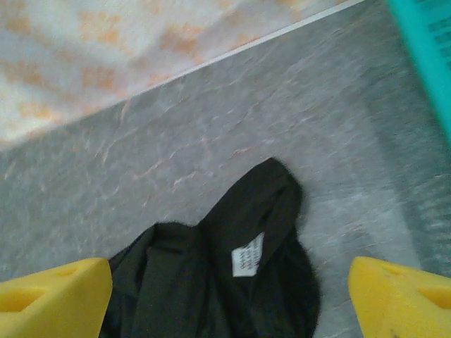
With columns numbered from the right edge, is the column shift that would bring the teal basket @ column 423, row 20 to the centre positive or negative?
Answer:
positive
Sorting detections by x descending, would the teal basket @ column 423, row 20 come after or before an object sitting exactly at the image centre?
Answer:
before
